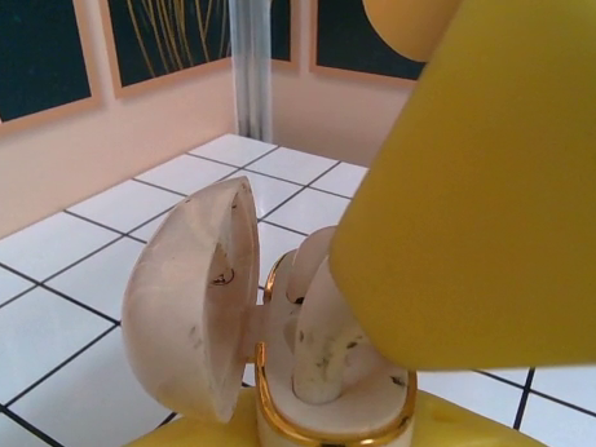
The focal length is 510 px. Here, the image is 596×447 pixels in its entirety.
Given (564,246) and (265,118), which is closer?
(564,246)

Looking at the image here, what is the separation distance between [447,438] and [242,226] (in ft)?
0.16

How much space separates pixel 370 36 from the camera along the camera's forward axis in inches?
26.95

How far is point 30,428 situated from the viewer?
1.079 ft

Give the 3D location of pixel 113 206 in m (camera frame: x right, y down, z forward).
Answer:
(-0.209, -0.020, 0.588)

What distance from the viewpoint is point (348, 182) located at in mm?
652

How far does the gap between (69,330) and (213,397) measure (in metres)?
0.39

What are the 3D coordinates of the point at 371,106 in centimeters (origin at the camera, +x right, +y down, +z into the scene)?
(10.4, -16.5, 72.2)

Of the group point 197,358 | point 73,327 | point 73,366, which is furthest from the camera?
point 73,327

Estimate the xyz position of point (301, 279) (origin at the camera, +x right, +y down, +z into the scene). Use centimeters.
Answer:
(0.1, 0.9, 8.3)

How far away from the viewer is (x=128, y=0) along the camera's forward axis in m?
0.58

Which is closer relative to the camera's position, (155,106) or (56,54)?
(56,54)

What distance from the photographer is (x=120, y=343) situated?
396 mm

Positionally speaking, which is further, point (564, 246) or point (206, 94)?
point (206, 94)

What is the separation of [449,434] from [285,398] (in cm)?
2.5

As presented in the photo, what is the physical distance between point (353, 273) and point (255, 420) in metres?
0.04

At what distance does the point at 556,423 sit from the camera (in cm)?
33.0

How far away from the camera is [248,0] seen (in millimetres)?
731

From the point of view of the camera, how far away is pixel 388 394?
65mm

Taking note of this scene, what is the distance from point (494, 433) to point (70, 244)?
1.685 feet

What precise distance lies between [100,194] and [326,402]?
0.60 m

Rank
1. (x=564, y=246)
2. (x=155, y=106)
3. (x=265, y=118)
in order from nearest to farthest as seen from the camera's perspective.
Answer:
(x=564, y=246) < (x=155, y=106) < (x=265, y=118)

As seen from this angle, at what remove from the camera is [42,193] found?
553 mm
